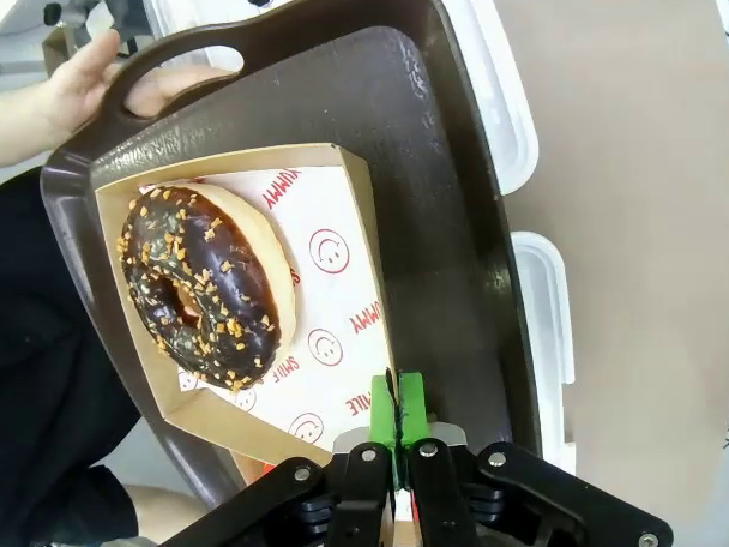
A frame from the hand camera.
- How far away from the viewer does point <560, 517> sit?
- Depth: 77 millimeters.
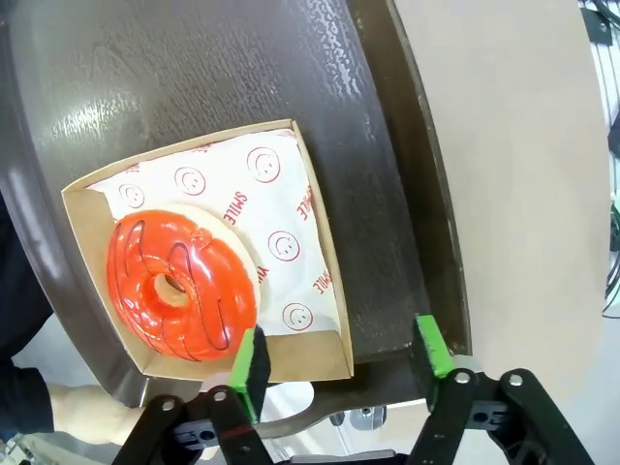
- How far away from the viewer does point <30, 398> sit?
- Depth: 328 millimeters.
